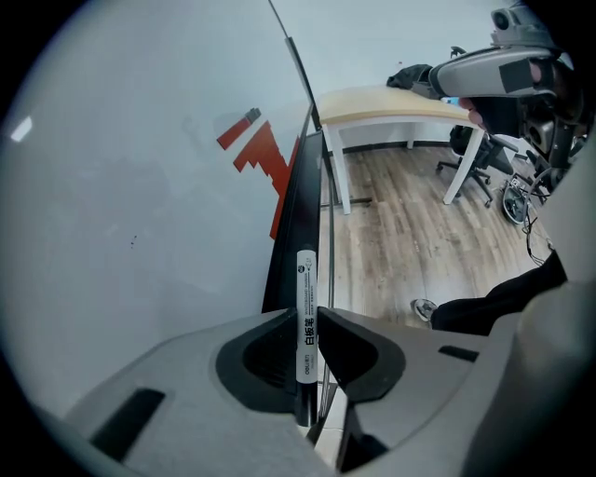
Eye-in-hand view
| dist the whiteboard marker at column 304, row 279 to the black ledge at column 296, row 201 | 0.109 m |
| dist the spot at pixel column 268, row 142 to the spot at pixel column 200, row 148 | 0.105 m |
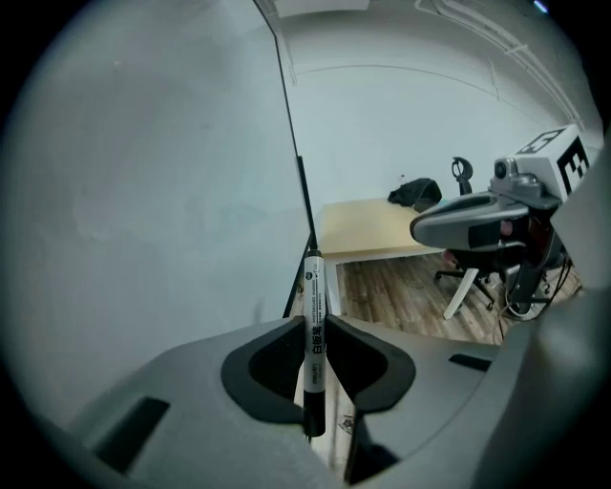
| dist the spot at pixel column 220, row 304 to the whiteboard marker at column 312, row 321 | 0.097 m |
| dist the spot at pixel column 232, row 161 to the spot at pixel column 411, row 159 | 1.654 m |
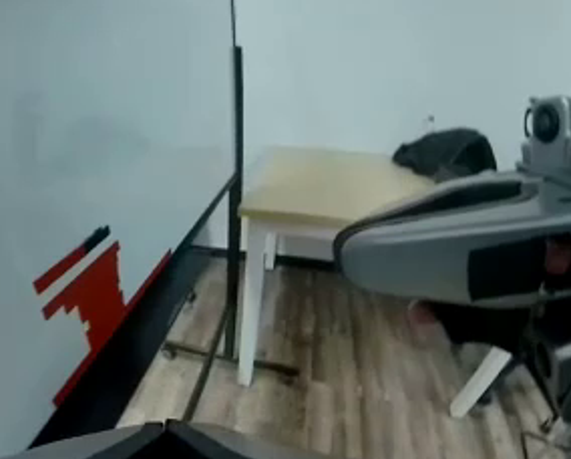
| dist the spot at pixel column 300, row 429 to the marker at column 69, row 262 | 1.098 m |
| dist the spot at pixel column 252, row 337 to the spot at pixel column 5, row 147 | 0.995 m |
